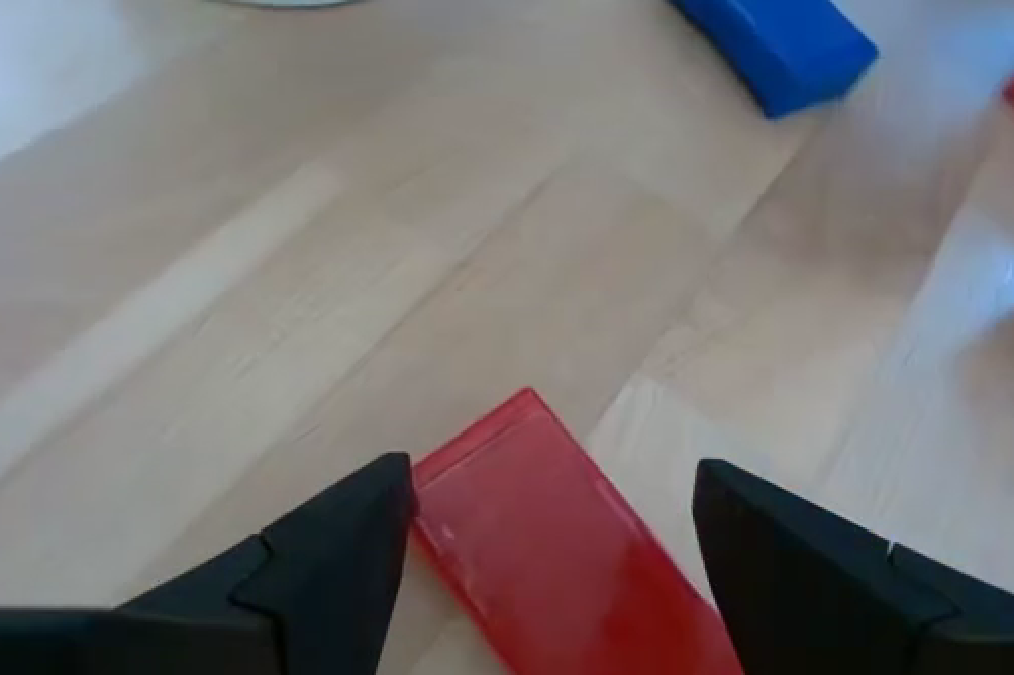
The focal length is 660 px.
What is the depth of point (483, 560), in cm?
11.5
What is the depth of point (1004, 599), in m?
0.062
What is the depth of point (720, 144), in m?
0.185
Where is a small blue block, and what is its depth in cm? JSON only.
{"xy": [798, 53], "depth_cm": 18.5}
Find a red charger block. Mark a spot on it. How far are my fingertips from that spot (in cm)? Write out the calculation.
Where the fingertips would meet: pixel (549, 485), depth ≈ 11.0 cm
Red charger block: pixel (600, 627), depth ≈ 11.3 cm
Ahead = object depth − fingertip depth = 11.3 − 11.0 = 0.3 cm
Right of the fingertips ≈ 0.9 cm
Down from the fingertips ≈ 2.5 cm
Distance = √(ahead² + right² + down²) = √(0.3² + 0.9² + 2.5²) = 2.7 cm
